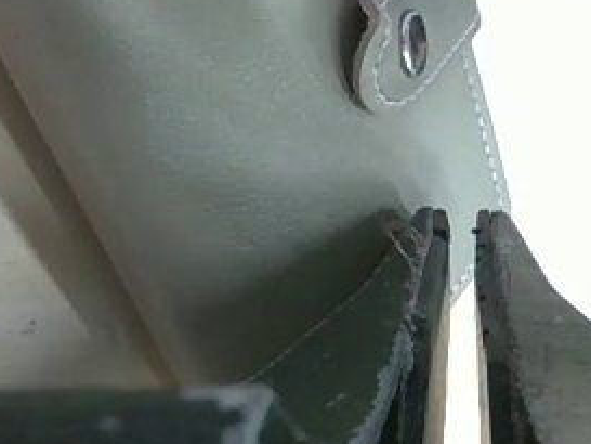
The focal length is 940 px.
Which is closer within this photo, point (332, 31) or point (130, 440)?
point (130, 440)

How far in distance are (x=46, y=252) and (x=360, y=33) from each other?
0.05 metres

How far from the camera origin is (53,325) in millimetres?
125

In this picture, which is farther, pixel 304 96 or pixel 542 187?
pixel 542 187

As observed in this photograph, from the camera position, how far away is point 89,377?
13.0cm

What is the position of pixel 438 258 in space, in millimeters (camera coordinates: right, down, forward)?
(20, 5, 128)

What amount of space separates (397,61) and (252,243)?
3.5 cm

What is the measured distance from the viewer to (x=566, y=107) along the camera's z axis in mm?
223

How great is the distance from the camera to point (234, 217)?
127 mm

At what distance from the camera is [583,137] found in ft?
0.76

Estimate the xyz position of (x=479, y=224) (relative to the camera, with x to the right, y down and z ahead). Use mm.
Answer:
(28, 0, 140)

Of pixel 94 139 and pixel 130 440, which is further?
pixel 94 139

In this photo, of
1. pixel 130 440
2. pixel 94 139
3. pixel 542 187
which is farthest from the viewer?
pixel 542 187

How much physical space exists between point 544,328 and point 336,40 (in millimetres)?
55

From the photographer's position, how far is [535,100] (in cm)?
21.2

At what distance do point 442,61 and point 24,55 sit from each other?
0.07 m

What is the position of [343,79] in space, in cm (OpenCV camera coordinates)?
(0.7, -2.1, 13.5)

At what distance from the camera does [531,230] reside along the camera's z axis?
0.21m

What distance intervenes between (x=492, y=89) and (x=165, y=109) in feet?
0.33

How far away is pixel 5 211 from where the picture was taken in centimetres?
11.9

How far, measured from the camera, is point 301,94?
13.0cm

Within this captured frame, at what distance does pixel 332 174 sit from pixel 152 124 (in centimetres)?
3.2

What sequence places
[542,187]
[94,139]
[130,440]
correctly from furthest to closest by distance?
[542,187] → [94,139] → [130,440]
